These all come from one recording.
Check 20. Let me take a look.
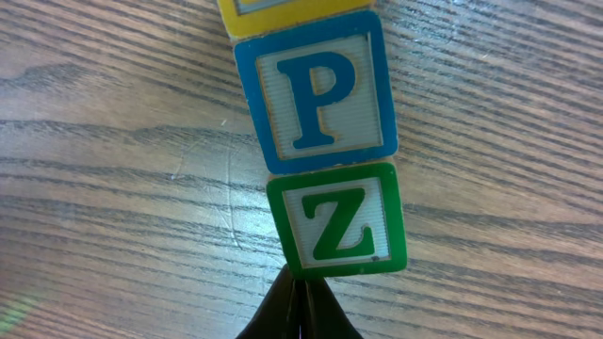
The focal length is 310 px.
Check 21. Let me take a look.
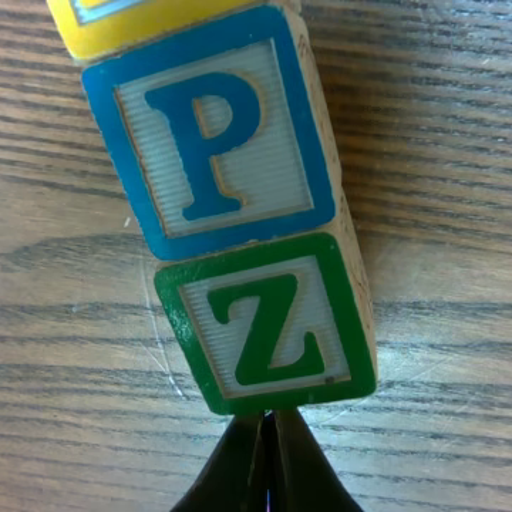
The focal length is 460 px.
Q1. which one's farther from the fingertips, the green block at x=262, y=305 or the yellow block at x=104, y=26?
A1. The yellow block

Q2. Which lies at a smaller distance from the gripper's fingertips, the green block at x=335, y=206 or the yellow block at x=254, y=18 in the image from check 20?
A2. The green block

